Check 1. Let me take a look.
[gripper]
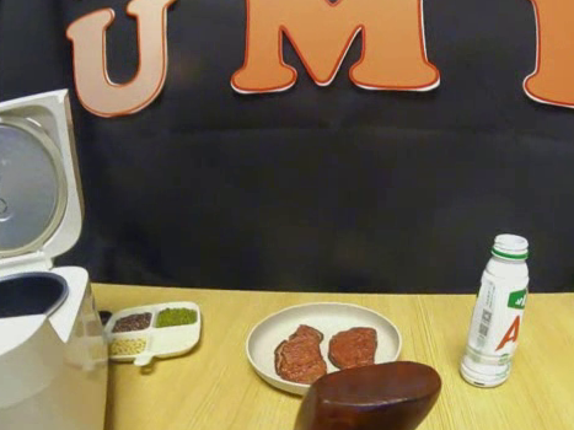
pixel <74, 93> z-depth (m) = 0.75
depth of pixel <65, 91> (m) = 0.39
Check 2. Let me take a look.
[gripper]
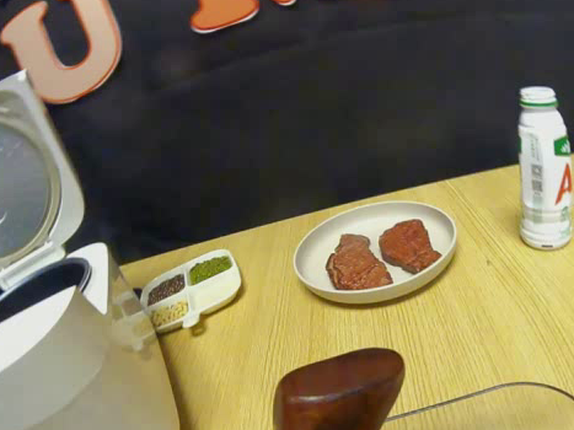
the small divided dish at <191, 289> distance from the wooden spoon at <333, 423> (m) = 0.51
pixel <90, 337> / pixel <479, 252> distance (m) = 0.41
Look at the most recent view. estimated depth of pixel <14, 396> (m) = 0.18
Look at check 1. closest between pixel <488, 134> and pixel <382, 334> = pixel <382, 334>
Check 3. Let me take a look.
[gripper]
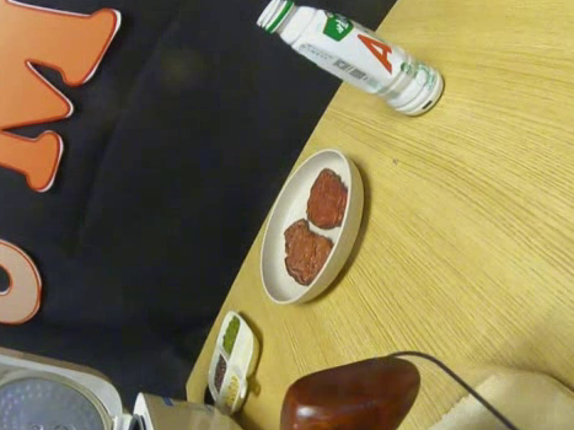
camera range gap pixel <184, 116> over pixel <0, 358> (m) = 0.26
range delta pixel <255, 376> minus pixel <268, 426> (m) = 0.09
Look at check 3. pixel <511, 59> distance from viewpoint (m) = 0.28
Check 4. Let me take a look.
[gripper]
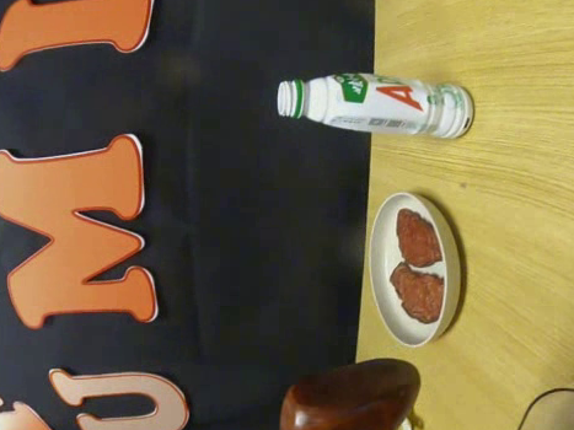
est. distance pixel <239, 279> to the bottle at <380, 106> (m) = 0.48
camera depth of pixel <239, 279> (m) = 0.71
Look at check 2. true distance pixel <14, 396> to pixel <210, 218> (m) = 0.63
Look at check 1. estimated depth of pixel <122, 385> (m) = 0.45
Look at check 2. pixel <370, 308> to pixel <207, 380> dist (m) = 0.20
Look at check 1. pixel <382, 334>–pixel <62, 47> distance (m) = 0.93
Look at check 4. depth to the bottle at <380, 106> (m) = 0.34
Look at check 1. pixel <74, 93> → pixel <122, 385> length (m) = 0.69
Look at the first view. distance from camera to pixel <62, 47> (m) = 0.71
